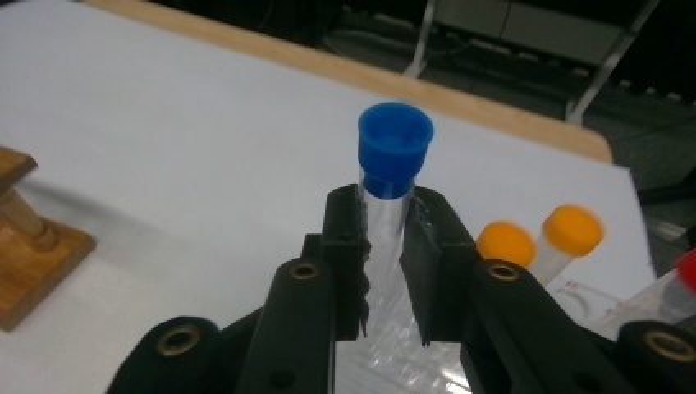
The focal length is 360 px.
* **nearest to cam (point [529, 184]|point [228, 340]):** point [228, 340]
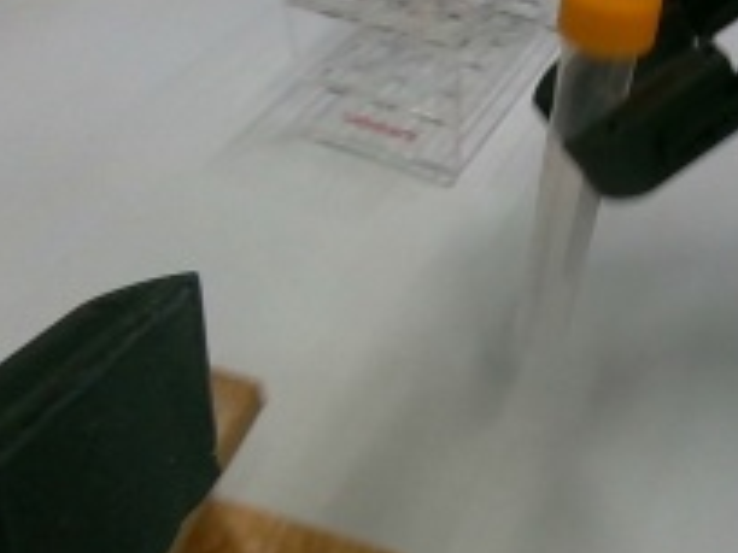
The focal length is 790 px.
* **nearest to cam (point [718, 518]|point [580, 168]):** point [580, 168]
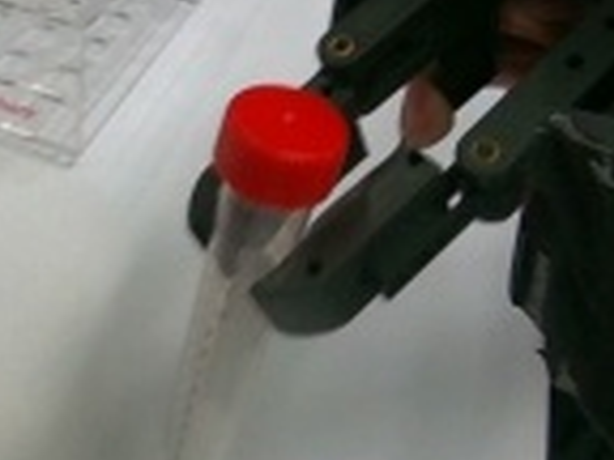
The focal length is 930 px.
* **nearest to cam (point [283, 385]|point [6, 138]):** point [283, 385]
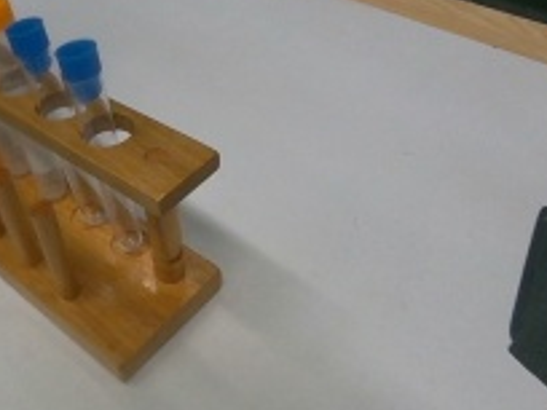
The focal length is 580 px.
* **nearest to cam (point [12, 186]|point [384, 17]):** point [12, 186]
